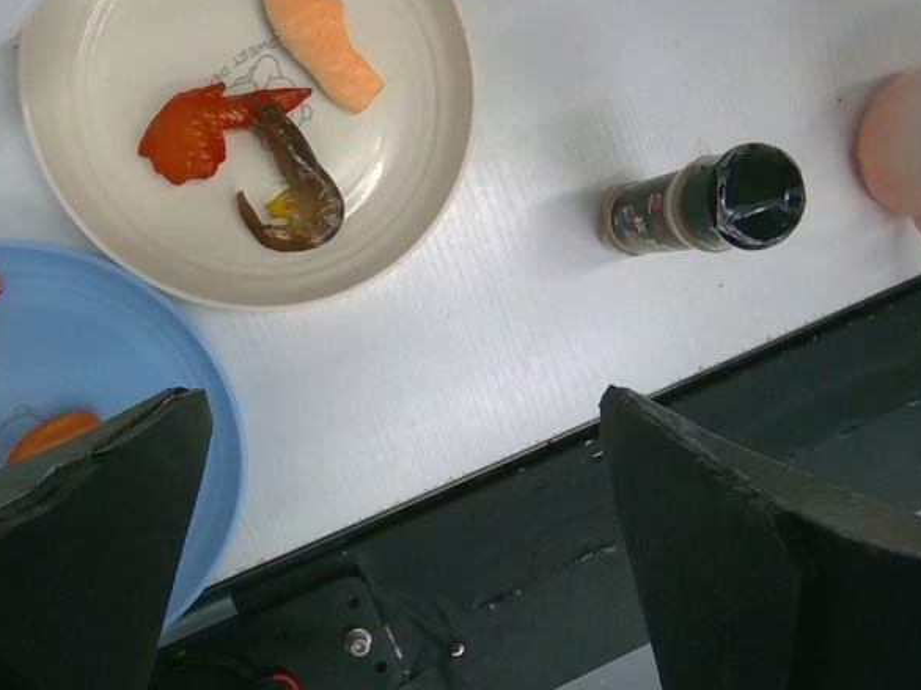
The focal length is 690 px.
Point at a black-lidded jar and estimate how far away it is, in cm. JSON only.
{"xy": [725, 203], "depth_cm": 25.6}
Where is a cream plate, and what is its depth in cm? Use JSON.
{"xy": [146, 29], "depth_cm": 30.9}
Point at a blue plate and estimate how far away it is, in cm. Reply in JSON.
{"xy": [82, 343], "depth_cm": 31.6}
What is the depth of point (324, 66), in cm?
31.4
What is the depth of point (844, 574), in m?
0.065
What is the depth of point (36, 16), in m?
0.283
